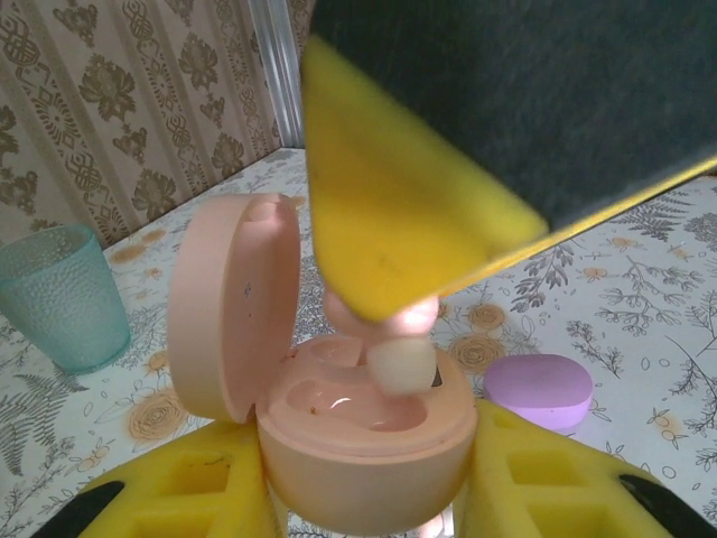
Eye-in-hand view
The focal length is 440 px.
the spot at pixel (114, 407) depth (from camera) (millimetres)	305
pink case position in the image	(370, 450)
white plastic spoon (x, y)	white plastic spoon not found
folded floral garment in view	NO
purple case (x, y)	(538, 390)
